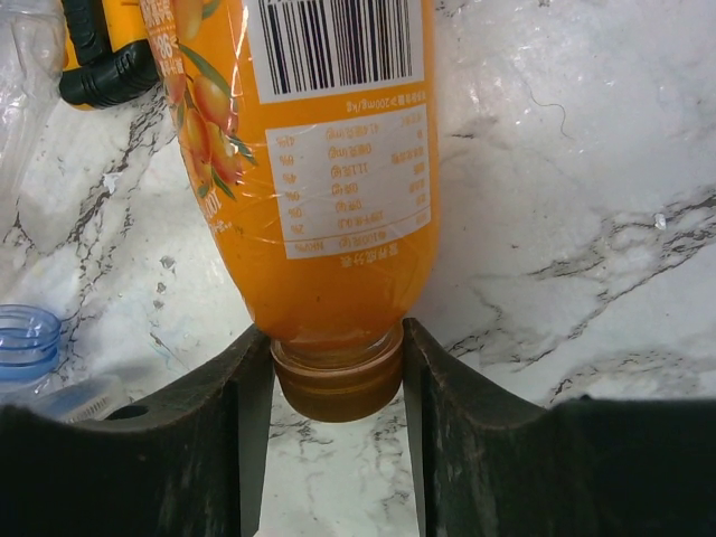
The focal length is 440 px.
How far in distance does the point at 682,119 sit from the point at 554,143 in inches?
1.31

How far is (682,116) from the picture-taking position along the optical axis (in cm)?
11.9

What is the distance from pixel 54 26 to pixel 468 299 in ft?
0.519

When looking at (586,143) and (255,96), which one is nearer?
(255,96)

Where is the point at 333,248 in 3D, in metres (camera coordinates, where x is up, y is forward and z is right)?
(0.005, 0.092, -0.006)

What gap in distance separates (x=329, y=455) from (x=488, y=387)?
0.111 metres

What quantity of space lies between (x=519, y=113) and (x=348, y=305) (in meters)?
0.079

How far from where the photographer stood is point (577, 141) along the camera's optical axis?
127mm

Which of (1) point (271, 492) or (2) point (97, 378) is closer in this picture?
(1) point (271, 492)

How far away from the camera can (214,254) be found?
165mm

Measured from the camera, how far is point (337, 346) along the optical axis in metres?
0.109

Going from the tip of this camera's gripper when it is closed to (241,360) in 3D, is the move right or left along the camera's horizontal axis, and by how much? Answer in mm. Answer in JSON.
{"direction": "left", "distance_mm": 23}

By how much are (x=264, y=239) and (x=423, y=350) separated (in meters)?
0.047

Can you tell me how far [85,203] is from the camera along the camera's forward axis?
0.174m

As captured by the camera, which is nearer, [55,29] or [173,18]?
[173,18]

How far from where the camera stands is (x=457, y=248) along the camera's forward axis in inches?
5.63

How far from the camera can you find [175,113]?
0.296ft

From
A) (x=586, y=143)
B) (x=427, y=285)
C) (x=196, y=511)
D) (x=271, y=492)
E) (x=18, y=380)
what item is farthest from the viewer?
(x=18, y=380)

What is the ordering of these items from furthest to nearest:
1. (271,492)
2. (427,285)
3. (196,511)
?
1. (427,285)
2. (271,492)
3. (196,511)

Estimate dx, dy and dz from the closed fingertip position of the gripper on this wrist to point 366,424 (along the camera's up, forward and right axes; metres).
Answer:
(-0.039, 0.019, 0.008)

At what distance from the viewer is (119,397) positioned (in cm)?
18.3

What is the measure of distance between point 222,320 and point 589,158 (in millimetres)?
139

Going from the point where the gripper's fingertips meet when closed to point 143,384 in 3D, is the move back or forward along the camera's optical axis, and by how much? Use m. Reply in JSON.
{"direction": "forward", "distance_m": 0.041}

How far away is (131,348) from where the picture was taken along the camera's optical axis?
18.7cm

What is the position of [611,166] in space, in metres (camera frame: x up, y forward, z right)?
(0.031, 0.126, 0.073)

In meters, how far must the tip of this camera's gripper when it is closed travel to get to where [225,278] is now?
0.052

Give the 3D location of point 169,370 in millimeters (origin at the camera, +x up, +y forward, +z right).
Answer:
(-42, 185, -81)
